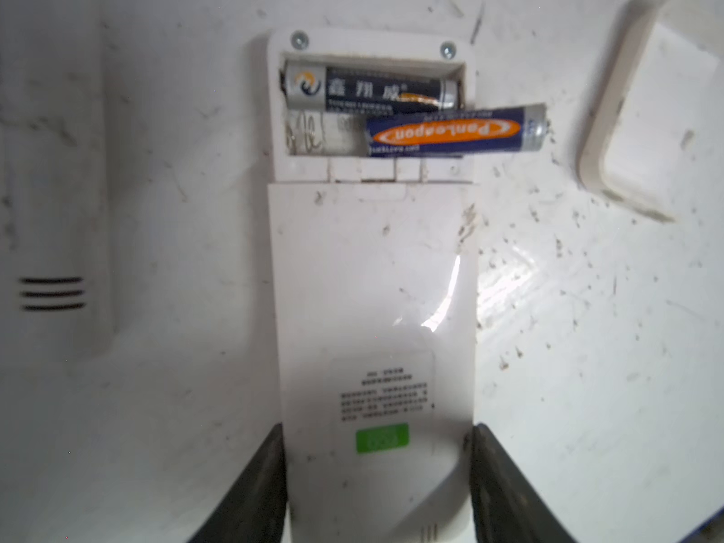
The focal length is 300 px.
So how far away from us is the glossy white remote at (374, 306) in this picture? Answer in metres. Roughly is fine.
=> Somewhere near 0.08 m.
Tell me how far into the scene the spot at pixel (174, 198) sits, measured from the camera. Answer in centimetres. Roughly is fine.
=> Roughly 9 cm from the viewpoint.
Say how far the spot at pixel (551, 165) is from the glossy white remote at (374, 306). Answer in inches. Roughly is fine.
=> It's about 3 in.
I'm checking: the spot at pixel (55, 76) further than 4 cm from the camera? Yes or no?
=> yes
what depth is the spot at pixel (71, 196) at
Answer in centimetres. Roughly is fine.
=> The depth is 7 cm.
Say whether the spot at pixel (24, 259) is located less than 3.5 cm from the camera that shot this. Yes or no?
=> no
